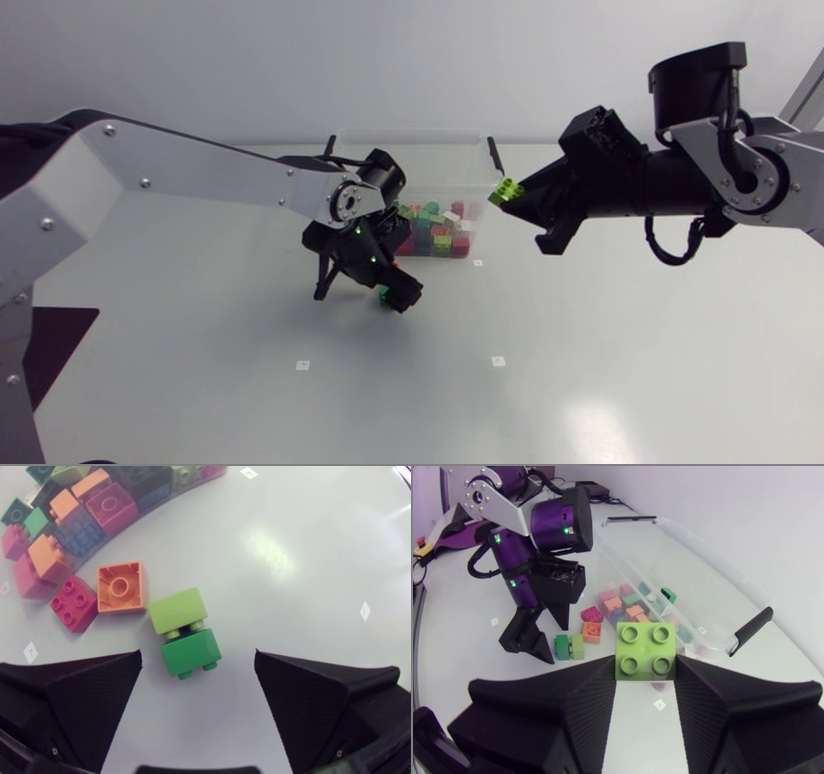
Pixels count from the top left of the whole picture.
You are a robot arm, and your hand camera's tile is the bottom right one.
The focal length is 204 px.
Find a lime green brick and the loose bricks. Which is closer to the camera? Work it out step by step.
Lime green brick: pixel (645, 652), depth ≈ 10.3 cm
Loose bricks: pixel (569, 645), depth ≈ 32.4 cm
Compare the depths: 10.3 < 32.4
Closer to the camera: lime green brick
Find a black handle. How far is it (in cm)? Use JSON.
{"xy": [753, 625], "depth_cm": 21.2}
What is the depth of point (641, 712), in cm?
28.5
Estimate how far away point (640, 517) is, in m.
0.362
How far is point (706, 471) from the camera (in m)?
0.574
